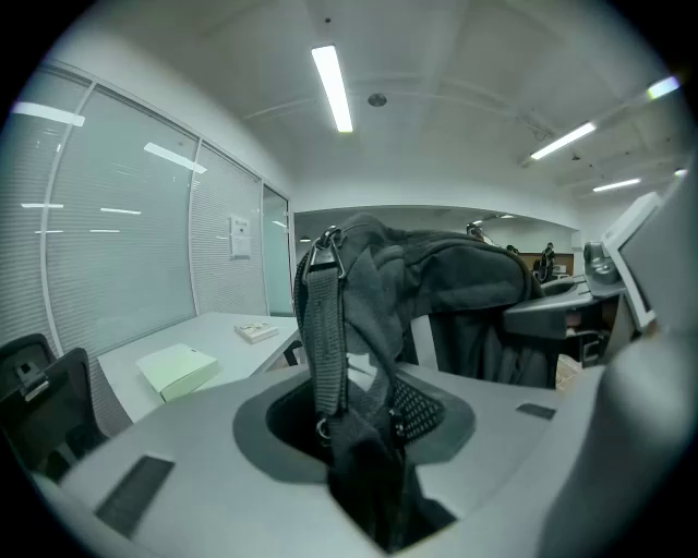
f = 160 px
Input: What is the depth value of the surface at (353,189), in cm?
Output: ~278.5cm.
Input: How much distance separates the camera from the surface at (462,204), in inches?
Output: ~102.4in.
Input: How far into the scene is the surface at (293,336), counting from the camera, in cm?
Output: ~86.1cm.
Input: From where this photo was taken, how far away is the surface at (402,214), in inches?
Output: ~150.7in.
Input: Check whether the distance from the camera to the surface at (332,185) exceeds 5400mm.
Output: No.
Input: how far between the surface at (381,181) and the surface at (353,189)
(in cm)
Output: ~52.0cm.
